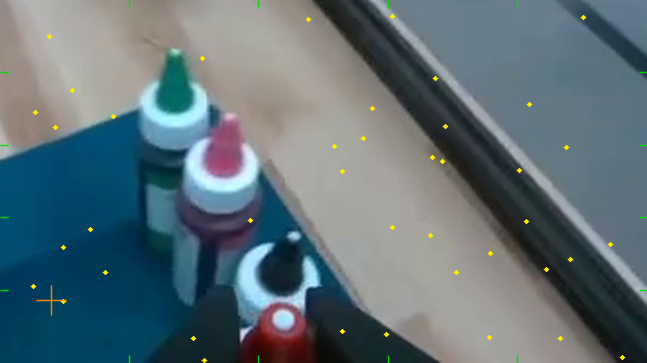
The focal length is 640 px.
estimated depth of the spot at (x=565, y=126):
171.6 centimeters
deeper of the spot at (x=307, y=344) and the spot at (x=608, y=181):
the spot at (x=608, y=181)
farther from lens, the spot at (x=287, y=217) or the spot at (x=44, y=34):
the spot at (x=44, y=34)
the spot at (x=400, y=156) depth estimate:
38.2 centimeters
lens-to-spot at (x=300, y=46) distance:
42.3 centimeters
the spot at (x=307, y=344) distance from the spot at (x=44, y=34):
36.2 centimeters
